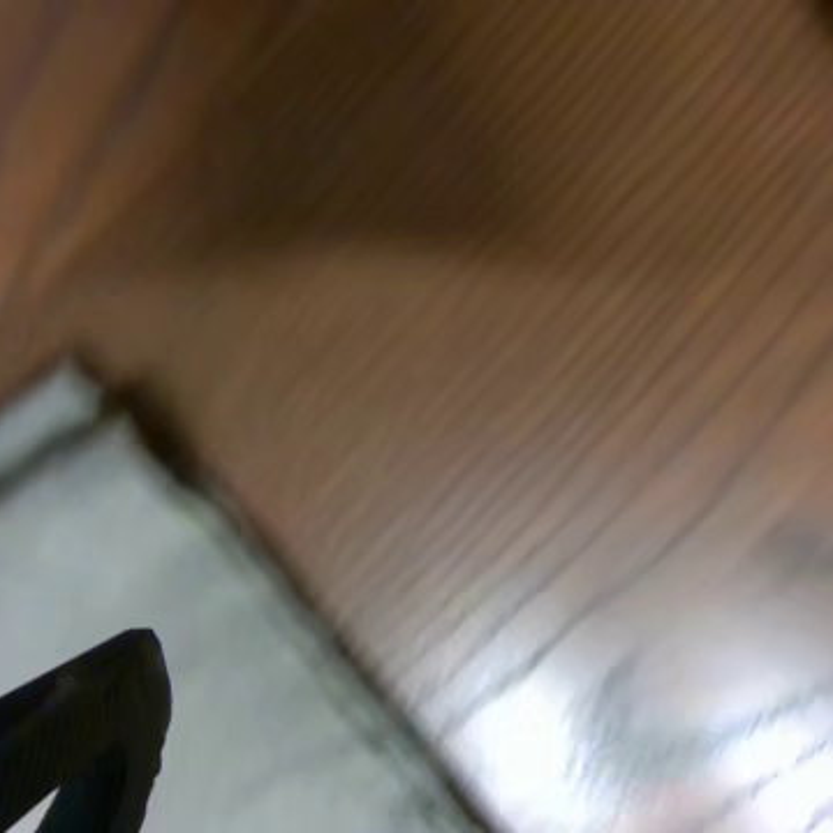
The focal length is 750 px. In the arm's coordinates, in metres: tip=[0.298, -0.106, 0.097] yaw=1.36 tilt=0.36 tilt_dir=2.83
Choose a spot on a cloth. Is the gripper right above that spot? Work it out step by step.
Cloth: pixel (52, 547)
Where the gripper would land: (516, 514)
Gap right in the image ≈ -0.124 m
Gap up in the image ≈ -0.008 m
Image right, in the arm's axes = (cos(yaw), sin(yaw)) = (cos(1.36), sin(1.36)) = (0.209, 0.978)
Image up, in the arm's axes = (-sin(yaw), cos(yaw)) = (-0.978, 0.209)
Move = gap right × image right + gap up × image up = -0.124 × (0.209, 0.978) + (-0.008) × (-0.978, 0.209) = (-0.018, -0.123) m
Goal = tip + move = (0.298, -0.106) + (-0.018, -0.123) = (0.280, -0.229) m
Length of the move = √((-0.018)² + (-0.123)²) = 0.124 m
Lined up (within 0.02 m)? 0.124 ≥ 0.02, so no
